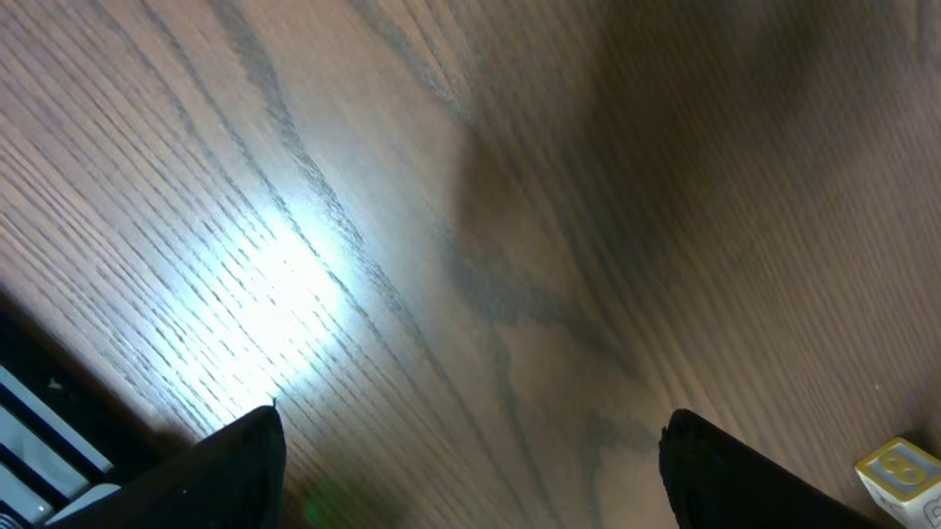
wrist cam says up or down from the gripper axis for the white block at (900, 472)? down
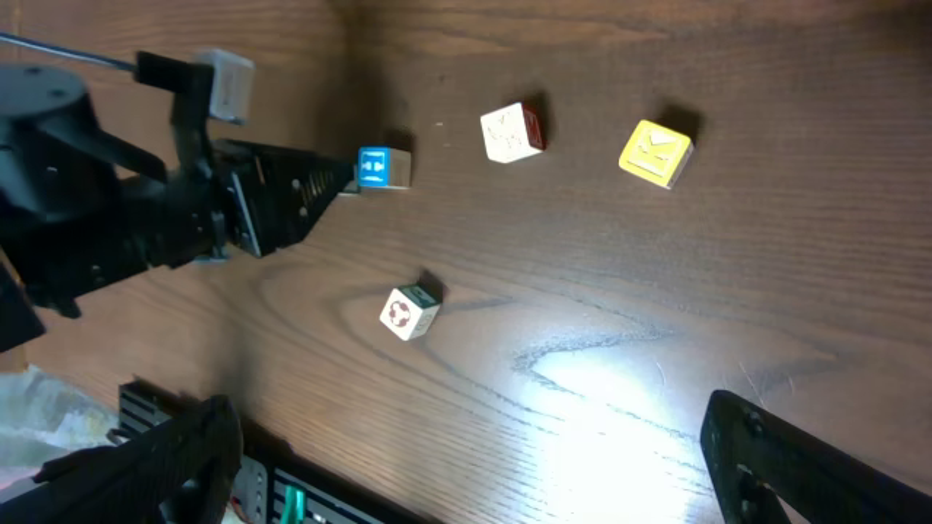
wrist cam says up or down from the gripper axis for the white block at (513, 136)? up
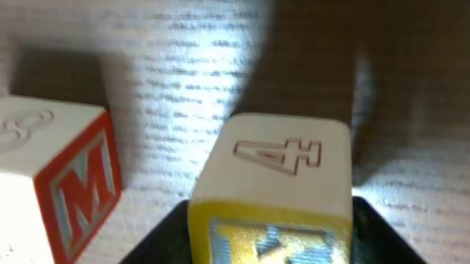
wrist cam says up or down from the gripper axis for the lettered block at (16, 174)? up
